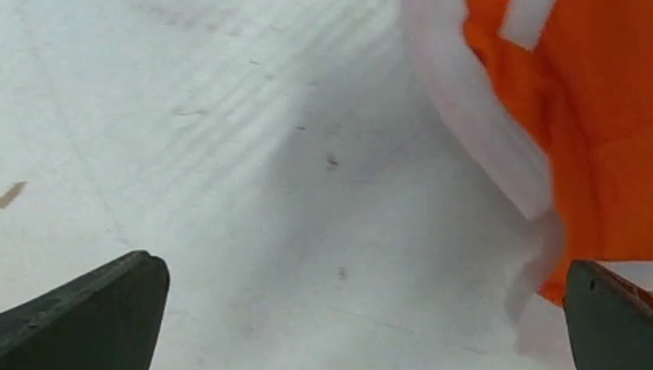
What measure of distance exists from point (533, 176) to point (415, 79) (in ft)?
0.139

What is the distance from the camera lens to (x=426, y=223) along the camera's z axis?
196 mm

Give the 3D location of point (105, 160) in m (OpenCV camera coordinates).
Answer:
(-0.065, -0.007, 0.209)

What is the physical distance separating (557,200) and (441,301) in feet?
0.159

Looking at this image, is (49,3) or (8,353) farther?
(49,3)

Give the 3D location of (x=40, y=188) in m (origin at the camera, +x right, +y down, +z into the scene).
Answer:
(-0.086, 0.001, 0.215)

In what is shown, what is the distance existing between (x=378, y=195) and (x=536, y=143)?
1.85 inches

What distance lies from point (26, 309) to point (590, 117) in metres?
0.132

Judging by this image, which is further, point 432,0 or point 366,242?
point 366,242

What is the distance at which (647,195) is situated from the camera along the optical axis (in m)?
0.167

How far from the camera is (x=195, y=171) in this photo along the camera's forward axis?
0.670 feet

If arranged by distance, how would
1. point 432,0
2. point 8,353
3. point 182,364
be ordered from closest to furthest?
point 8,353, point 432,0, point 182,364

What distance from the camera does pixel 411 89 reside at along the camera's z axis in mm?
186

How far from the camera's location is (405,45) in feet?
0.602

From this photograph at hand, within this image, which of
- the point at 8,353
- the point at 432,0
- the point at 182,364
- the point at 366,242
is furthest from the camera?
the point at 182,364

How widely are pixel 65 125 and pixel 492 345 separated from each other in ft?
0.467

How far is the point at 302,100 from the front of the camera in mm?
193

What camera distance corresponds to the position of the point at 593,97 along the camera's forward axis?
0.544 feet

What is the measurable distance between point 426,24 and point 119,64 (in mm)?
87

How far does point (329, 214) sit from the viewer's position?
20.0cm

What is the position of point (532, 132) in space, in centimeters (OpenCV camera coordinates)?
(5.4, -1.4, 17.4)

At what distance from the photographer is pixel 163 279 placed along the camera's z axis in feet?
0.505
